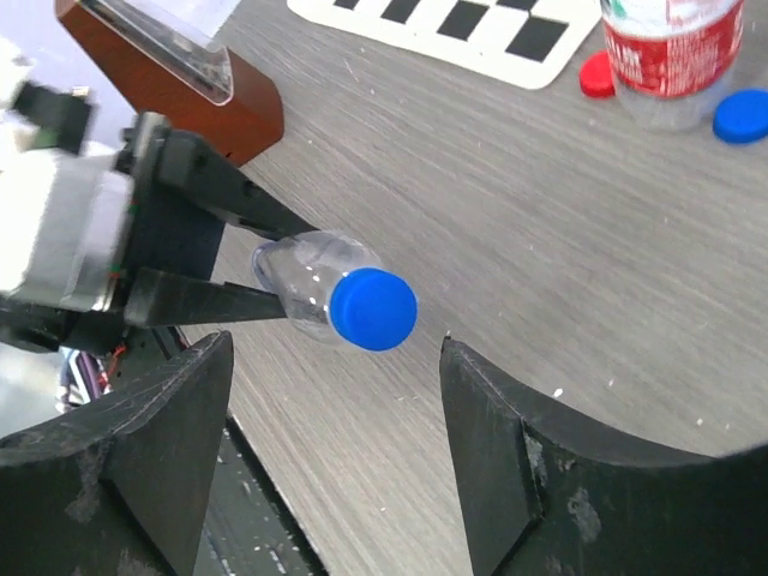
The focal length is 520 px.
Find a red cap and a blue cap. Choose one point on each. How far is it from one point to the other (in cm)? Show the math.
Red cap: at (597, 72), depth: about 34.3 cm
Blue cap: at (373, 305), depth: about 18.8 cm
Gap across the image: about 21.8 cm
Depth gap = 34.3 - 18.8 = 15.5 cm
Straight-line distance = sqrt(gap across the image^2 + depth gap^2) = sqrt(21.8^2 + 15.5^2) = 26.7 cm
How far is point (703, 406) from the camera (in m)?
0.27
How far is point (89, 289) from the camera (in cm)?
14.9
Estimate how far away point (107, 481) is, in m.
0.07
